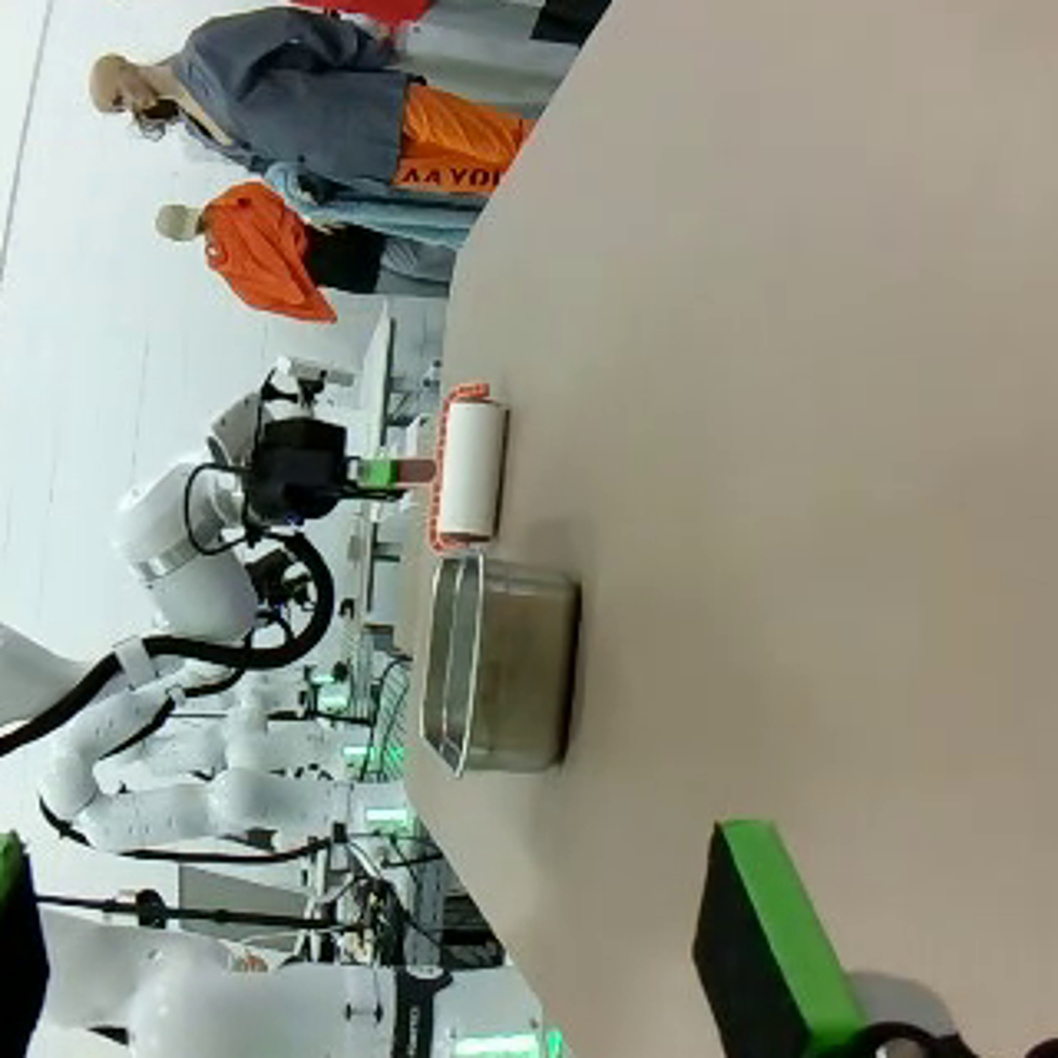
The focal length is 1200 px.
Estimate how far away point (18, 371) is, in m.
4.698
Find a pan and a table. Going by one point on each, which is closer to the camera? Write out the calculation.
Pan: pixel (507, 662), depth ≈ 62.1 cm
Table: pixel (986, 381), depth ≈ 27.5 cm
Depths: 27.5 < 62.1
Answer: table
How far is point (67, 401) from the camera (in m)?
4.782
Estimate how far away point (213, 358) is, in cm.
494.0
